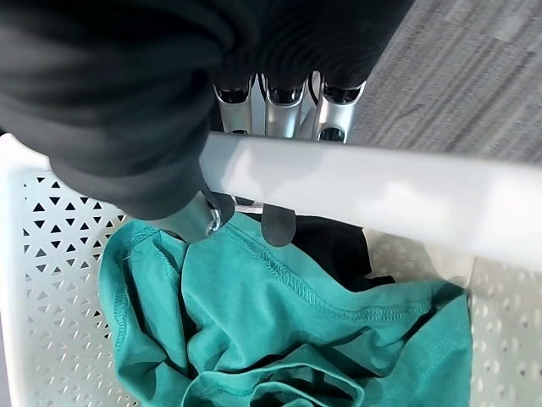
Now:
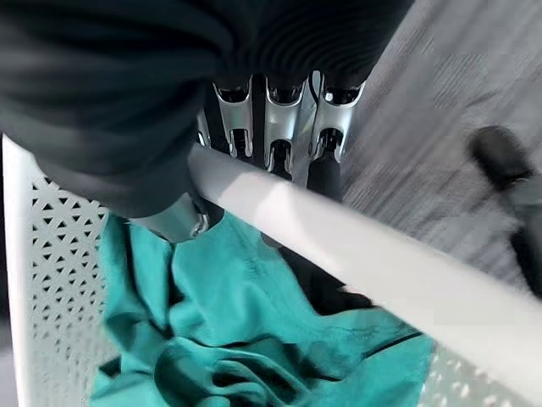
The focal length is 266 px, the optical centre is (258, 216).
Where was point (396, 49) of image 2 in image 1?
hidden
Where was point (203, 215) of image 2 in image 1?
on the gripper
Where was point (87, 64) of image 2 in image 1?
on the gripper
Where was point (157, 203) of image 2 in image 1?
on the gripper
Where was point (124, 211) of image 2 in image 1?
on the gripper
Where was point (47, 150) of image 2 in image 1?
on the gripper
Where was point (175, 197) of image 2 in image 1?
on the gripper
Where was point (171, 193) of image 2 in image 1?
on the gripper
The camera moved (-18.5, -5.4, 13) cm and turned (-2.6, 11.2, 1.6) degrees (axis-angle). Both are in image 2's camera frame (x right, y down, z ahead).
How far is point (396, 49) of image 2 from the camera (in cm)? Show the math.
Same point in image 1: hidden, so can't triangulate
Estimated depth ~ 52.8 cm
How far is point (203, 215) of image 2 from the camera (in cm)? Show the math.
Same point in image 1: it moves with the camera, so can't triangulate
Estimated depth ~ 9.3 cm
